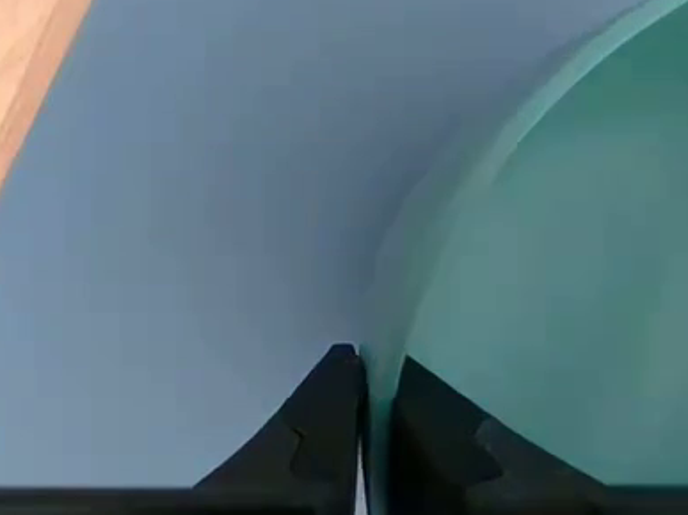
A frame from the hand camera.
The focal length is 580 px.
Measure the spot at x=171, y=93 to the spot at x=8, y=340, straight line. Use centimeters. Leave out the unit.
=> 8.3
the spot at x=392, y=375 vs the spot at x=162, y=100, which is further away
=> spot at x=162, y=100
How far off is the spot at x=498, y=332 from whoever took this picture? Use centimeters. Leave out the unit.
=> 12.6
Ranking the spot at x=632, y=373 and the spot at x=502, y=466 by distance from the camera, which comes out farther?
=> spot at x=632, y=373
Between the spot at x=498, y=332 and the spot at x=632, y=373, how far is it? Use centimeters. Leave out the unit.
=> 3.8
